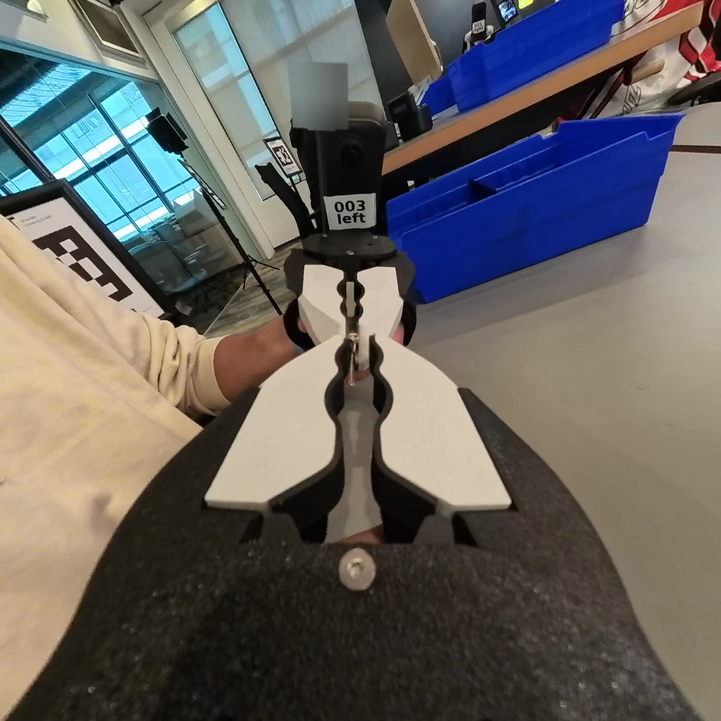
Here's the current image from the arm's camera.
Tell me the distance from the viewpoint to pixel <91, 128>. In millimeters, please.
The depth is 3668 millimeters.
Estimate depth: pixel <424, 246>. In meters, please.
It's about 0.352 meters away.
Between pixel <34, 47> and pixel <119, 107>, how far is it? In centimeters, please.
Just about 155.2 centimeters.
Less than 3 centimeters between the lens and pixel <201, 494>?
No.
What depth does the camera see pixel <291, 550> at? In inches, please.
Close to 2.0 inches.
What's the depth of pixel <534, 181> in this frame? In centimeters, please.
30.8 centimeters.
